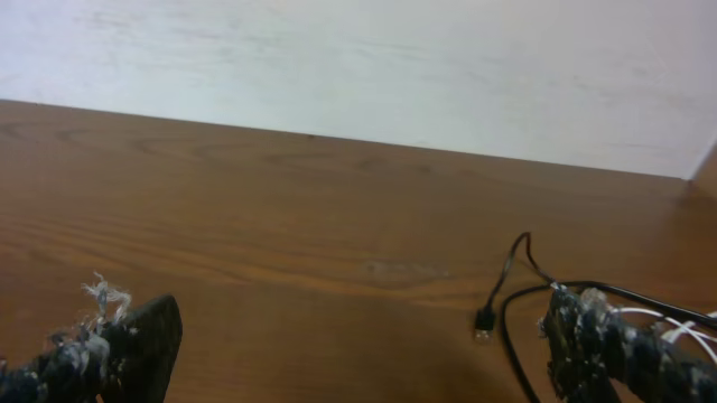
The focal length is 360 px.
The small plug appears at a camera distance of 12.3 inches.
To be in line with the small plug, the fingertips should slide 4.3 inches right.
